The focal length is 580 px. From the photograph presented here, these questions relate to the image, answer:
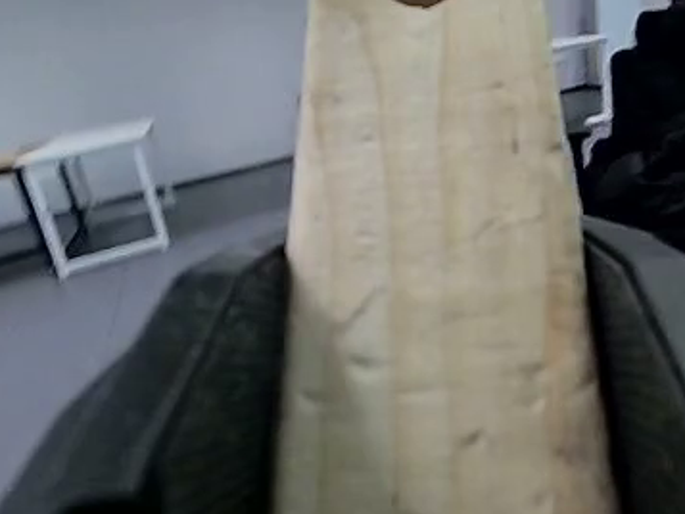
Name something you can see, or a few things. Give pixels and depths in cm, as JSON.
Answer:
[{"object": "leg", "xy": [432, 300], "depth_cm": 7.5}]

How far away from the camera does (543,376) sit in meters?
0.07

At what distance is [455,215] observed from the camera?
3.01 inches

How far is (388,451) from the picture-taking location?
7.1cm

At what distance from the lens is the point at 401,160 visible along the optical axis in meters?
0.08

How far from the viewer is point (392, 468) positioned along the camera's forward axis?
0.07 meters

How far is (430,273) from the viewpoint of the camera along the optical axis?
0.08m

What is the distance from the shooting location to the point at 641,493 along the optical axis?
0.06 metres

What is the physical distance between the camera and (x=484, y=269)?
74 millimetres

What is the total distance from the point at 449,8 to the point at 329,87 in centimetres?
2.1

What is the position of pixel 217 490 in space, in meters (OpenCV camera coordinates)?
(-0.013, 0.025, 0.065)

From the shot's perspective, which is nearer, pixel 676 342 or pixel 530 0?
pixel 676 342

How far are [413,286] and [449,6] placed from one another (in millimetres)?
42

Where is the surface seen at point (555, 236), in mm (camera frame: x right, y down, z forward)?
(28, -3, 74)

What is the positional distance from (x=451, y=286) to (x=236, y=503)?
0.04 metres
